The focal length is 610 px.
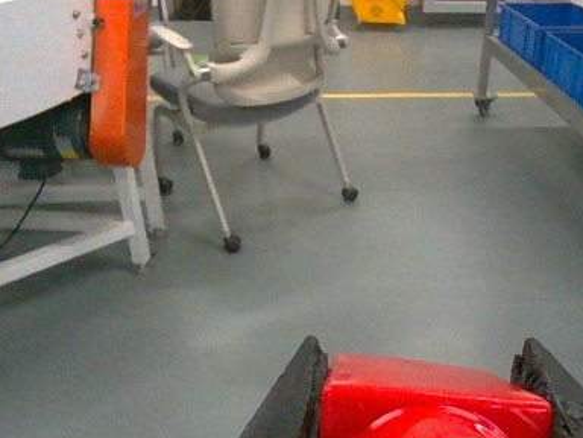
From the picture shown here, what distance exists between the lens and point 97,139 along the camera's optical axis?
1.497 metres

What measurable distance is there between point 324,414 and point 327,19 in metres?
1.869

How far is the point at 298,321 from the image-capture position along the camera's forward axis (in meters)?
1.661

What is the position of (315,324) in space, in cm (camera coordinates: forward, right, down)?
(164.6, 6.4, 28.4)

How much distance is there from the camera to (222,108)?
1.862m

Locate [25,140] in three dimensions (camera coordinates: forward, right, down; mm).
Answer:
(1546, -635, -188)

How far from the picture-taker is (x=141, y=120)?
1.595 m

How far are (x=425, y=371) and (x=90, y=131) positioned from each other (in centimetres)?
151.2

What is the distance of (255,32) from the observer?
171.9 cm

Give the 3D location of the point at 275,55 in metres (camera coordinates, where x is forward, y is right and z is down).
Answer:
(1.810, -0.046, -0.478)

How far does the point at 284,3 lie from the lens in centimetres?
171.0

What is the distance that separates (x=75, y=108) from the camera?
4.972ft

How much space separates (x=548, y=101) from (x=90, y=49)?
4.947ft

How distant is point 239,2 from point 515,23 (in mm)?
1356

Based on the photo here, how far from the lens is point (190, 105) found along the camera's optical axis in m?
1.898

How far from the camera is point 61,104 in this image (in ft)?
4.992
